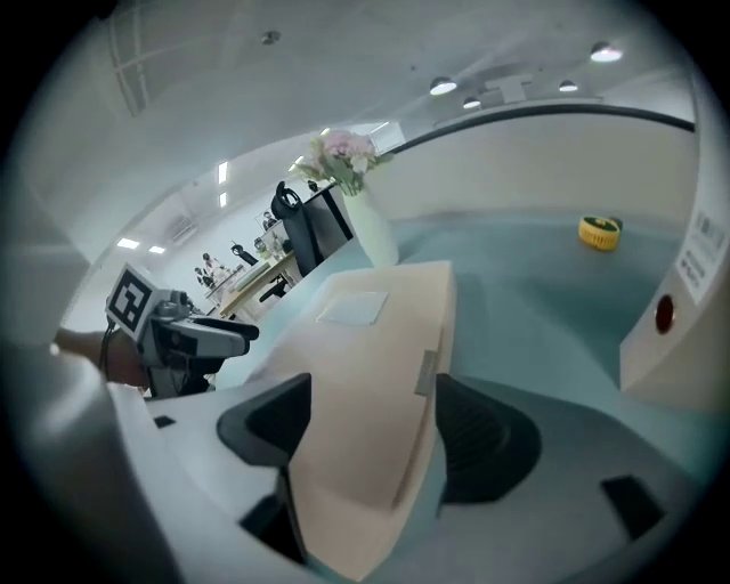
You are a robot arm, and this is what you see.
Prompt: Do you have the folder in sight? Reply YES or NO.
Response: YES

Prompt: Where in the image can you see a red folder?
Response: can't see any red folder

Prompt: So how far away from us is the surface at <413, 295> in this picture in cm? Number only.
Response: 20.4

